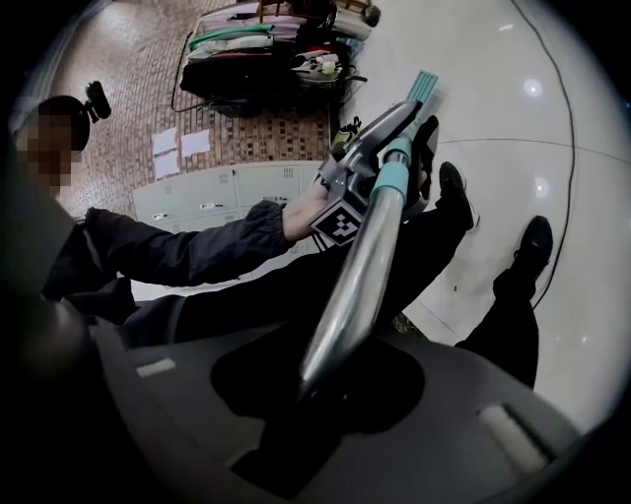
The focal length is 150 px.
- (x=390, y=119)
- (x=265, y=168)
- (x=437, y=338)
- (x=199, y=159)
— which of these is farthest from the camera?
(x=199, y=159)

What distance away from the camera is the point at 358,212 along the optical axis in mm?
158

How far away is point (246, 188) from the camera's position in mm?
870

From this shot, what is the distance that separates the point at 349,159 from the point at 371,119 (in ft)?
3.382

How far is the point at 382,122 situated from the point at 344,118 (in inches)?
52.32

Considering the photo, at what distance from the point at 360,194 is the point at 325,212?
0.142ft

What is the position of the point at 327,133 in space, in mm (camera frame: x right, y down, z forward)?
(101, -1080, 1168)

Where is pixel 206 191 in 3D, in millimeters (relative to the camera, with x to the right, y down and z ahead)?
(-718, -383, 806)

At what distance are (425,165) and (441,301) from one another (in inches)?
26.67

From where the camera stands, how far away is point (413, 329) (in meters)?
0.682

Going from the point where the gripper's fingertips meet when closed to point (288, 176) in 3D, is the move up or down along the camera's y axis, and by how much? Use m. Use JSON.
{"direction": "up", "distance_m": 0.533}

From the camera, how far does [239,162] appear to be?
1108 millimetres

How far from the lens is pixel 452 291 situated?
490mm

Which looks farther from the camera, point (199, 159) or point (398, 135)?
point (199, 159)

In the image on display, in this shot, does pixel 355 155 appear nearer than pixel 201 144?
Yes

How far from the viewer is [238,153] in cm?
107.2

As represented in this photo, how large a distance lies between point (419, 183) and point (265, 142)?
4.621ft

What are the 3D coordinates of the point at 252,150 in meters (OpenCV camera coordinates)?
(-0.555, -0.870, 1.094)

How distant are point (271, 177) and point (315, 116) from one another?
817mm

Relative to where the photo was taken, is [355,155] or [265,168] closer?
[355,155]

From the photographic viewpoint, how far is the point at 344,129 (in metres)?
0.965

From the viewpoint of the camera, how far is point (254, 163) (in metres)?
0.828

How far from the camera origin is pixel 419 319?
649 millimetres

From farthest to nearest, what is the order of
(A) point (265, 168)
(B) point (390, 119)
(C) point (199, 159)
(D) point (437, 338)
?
(C) point (199, 159), (A) point (265, 168), (D) point (437, 338), (B) point (390, 119)

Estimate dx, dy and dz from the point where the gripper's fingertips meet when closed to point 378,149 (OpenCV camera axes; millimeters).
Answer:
(81, -176, 47)

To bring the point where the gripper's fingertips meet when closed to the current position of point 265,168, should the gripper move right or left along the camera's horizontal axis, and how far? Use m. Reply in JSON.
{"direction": "left", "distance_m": 0.318}

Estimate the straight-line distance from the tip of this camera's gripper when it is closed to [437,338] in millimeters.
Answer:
822
